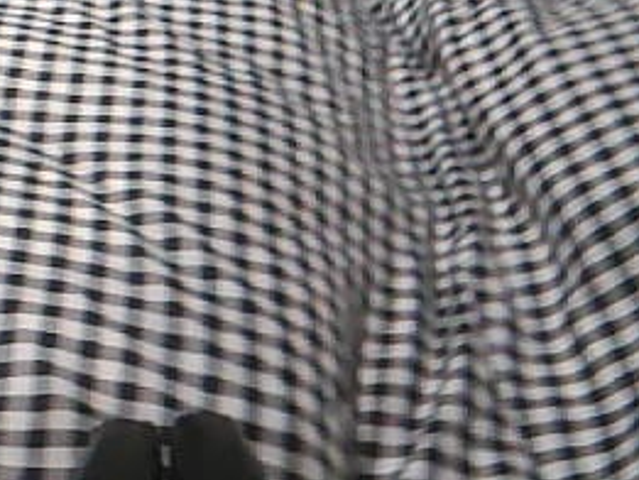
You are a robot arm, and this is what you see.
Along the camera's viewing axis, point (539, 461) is 69.3 cm out.
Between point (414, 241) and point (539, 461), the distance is 18.3 cm.
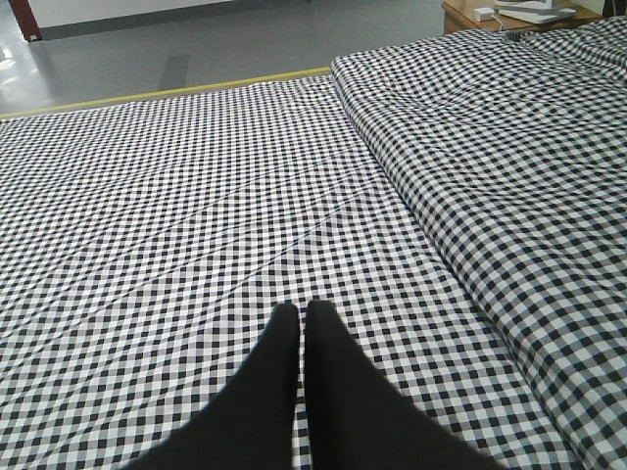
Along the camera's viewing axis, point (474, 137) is 87.7 cm out.
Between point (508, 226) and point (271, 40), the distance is 305.0 cm.
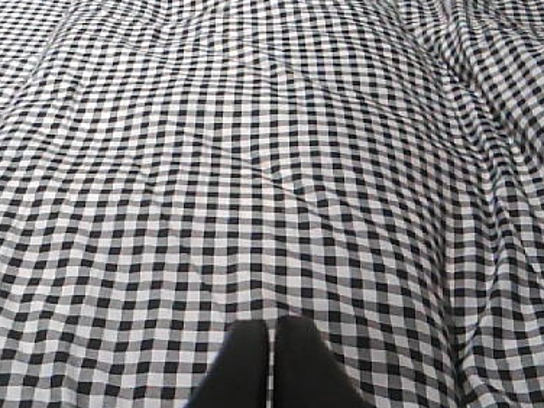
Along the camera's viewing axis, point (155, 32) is 102.8 cm out.
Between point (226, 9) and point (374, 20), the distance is 22.4 cm.
